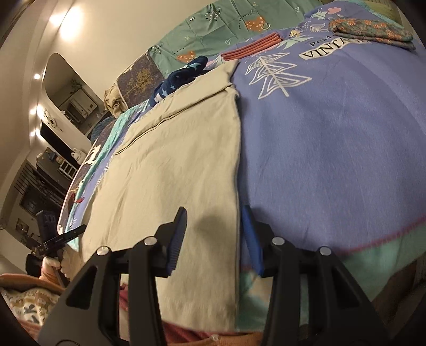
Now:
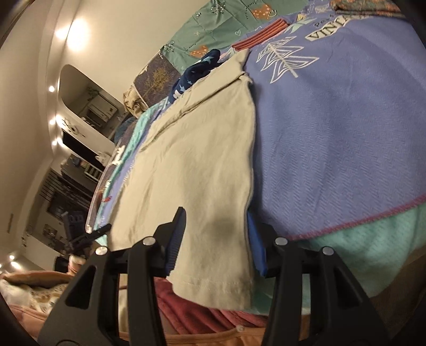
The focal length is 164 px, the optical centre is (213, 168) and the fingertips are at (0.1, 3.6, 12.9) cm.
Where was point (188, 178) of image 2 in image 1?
[165, 194]
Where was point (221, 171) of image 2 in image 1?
[202, 191]
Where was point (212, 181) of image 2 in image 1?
[192, 201]
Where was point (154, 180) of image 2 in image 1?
[129, 189]
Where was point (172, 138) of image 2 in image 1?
[150, 144]
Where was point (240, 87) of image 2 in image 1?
[226, 100]
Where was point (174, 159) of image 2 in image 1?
[150, 170]
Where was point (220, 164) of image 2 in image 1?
[201, 182]
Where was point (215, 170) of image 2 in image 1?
[195, 188]
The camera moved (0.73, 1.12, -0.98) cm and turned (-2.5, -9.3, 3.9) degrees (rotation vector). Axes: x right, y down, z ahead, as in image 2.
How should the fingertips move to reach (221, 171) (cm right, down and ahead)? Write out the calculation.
Match in image 1: (202, 191)
Lens distortion: small
Corrected for the turn = (202, 191) rotated by (2.5, 9.3, -3.9) degrees = (230, 184)
Parallax in y = 184 − 171 = 13 px
Pixels from centre = 184 − 168 = 16 px
Depth = (focal length × move down − pixels from centre × move ahead) / parallax = (164 × 1.12 − 16 × (-0.98)) / 13 = (183.68 − (-15.68)) / 13 = 199.36 / 13 = 15.3 cm
Right of the camera = (x − centre x) × depth / focal length = (221 − 213) × 15.3 / 164 = 0.7 cm
Down from the camera = (y − centre y) × depth / focal length = (171 − 168) × 15.3 / 164 = 0.3 cm
From the fingertips = (right, down, depth) − fingertips = (0.7, 0.3, 15.3) − (0.1, 3.6, 12.9) = (0.6, -3.3, 2.4) cm
Between the fingers? no
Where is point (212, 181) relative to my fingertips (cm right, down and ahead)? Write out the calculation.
Match in image 1: (192, 201)
Lens distortion: small
Corrected for the turn = (192, 201) rotated by (2.5, 9.3, -3.9) degrees = (221, 194)
Parallax in y = 194 − 181 = 13 px
Pixels from centre = 194 − 168 = 26 px
Depth = (focal length × move down − pixels from centre × move ahead) / parallax = (164 × 1.12 − 26 × (-0.98)) / 13 = (183.68 − (-25.48)) / 13 = 209.16 / 13 = 16.1 cm
Right of the camera = (x − centre x) × depth / focal length = (212 − 213) × 16.1 / 164 = -0.1 cm
Down from the camera = (y − centre y) × depth / focal length = (181 − 168) × 16.1 / 164 = 1.3 cm
From the fingertips = (right, down, depth) − fingertips = (-0.1, 1.3, 16.1) − (0.1, 3.6, 12.9) = (-0.2, -2.3, 3.2) cm
Between the fingers? no
